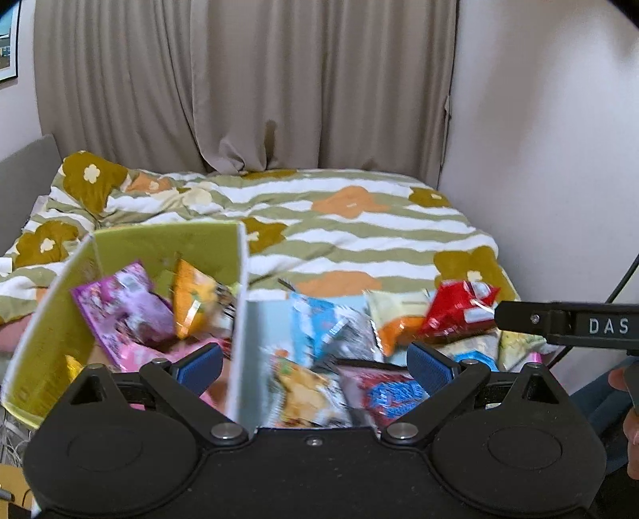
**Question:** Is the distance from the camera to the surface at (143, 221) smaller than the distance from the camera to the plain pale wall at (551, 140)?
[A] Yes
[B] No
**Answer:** B

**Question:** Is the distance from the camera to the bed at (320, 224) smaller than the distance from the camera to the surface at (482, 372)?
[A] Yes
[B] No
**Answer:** B

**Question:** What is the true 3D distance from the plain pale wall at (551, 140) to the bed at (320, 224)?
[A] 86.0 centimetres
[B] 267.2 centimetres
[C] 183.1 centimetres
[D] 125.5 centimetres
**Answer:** A

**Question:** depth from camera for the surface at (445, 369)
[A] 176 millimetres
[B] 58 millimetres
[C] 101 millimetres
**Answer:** C

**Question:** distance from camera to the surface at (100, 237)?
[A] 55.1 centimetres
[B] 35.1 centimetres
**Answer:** B

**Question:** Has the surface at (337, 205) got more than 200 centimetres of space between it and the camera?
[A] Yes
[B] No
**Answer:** B

